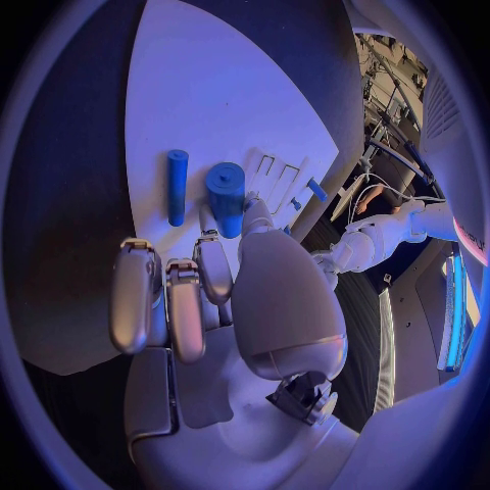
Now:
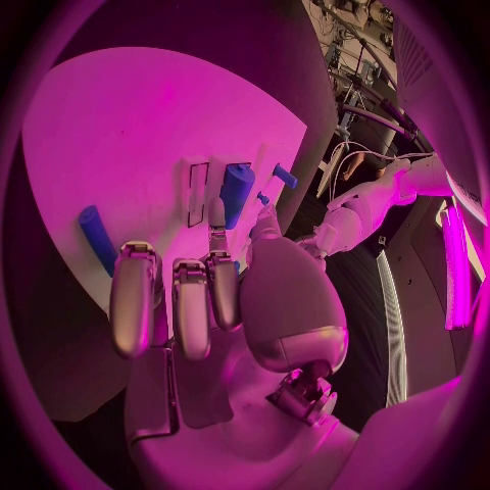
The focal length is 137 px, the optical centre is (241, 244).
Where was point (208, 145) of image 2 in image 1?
[274, 144]
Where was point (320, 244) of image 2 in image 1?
[335, 260]
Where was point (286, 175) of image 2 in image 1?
[318, 188]
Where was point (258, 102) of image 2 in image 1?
[312, 123]
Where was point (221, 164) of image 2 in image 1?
[281, 163]
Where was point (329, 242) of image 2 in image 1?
[344, 259]
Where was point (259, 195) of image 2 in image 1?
[293, 200]
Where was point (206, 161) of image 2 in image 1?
[272, 156]
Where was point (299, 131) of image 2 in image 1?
[333, 154]
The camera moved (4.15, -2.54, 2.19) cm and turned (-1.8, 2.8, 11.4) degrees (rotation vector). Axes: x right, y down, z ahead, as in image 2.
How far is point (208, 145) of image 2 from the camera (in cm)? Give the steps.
Same point in image 1: (274, 144)
Lens distortion: too large to triangulate
Estimated depth ~ 11.1 cm
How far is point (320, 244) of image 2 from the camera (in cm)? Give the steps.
Same point in image 1: (335, 260)
Lens distortion: too large to triangulate
Estimated depth ~ 29.0 cm
